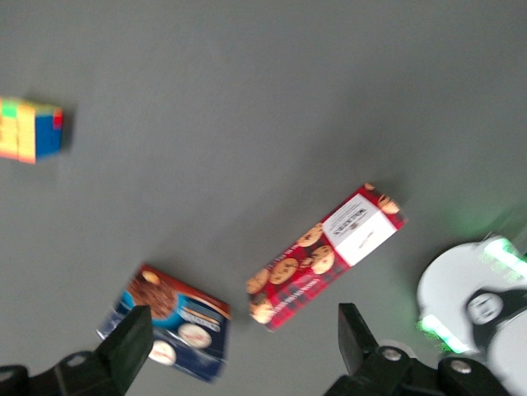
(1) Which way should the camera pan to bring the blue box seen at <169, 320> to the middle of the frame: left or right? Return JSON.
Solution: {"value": "left"}
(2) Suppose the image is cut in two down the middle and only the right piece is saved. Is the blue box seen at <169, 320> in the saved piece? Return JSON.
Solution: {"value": "no"}
